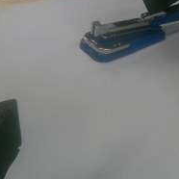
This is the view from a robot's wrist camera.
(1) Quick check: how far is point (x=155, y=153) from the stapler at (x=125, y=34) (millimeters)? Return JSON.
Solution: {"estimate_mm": 170}
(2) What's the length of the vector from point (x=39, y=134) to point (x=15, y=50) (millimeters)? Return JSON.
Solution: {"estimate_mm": 143}
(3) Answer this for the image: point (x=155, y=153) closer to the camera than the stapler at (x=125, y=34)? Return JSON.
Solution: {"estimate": true}
